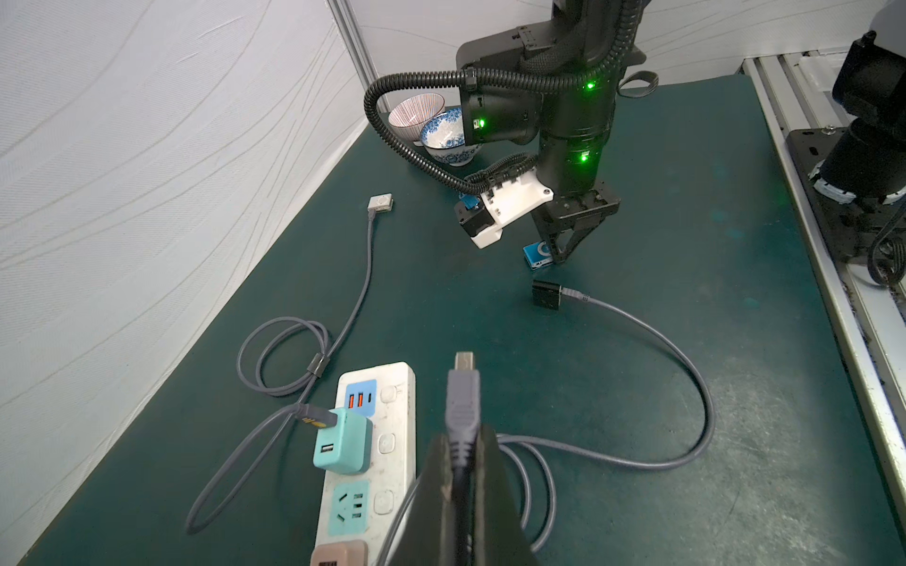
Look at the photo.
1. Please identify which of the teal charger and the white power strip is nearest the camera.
teal charger
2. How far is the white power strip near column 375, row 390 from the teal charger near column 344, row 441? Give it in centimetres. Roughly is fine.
7
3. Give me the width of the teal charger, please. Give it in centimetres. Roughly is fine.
5
